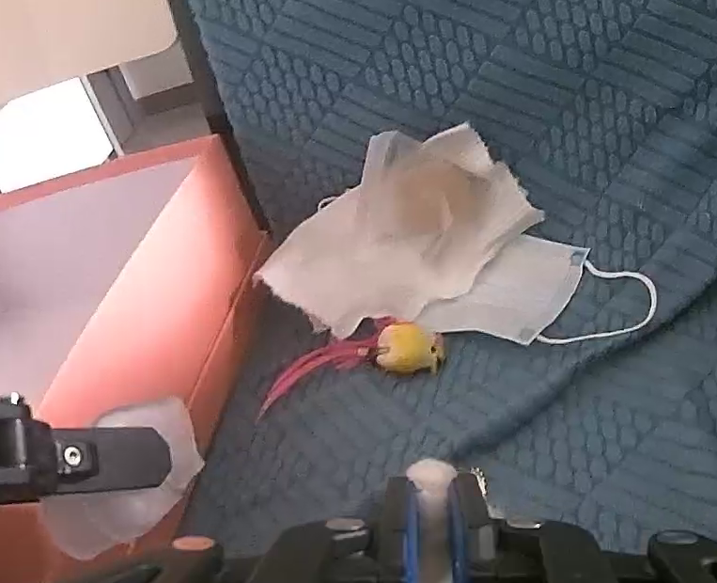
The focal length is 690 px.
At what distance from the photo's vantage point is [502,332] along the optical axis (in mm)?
403

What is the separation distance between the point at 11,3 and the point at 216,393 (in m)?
0.361

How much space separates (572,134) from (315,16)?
177 mm

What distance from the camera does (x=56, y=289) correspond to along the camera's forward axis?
0.588m

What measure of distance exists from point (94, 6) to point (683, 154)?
0.424 metres

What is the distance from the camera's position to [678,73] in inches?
14.87

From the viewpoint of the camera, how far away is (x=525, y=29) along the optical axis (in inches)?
15.25

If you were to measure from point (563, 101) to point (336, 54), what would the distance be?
144mm

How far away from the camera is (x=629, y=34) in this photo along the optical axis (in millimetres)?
373

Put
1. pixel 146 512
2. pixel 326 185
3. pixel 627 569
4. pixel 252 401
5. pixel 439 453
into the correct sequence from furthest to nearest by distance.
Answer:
1. pixel 326 185
2. pixel 252 401
3. pixel 439 453
4. pixel 146 512
5. pixel 627 569

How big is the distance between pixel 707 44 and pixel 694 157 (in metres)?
0.071

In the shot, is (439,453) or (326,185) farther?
(326,185)

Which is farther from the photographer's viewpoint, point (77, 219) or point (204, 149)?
point (77, 219)

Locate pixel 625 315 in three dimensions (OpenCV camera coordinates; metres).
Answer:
(0.152, 0.013, 0.379)

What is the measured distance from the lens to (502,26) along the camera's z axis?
1.284ft

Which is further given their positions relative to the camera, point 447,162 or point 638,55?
point 447,162

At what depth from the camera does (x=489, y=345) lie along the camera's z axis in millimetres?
403

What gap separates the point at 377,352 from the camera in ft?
1.368

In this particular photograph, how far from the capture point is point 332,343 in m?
0.443

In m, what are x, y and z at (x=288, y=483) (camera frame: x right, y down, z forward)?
(-0.038, 0.103, 0.364)

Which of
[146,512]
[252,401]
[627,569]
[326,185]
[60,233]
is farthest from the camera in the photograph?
[60,233]

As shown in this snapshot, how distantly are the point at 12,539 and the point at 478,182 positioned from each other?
337 mm

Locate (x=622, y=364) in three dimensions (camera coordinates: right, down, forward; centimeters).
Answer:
(14.3, 3.9, 36.0)
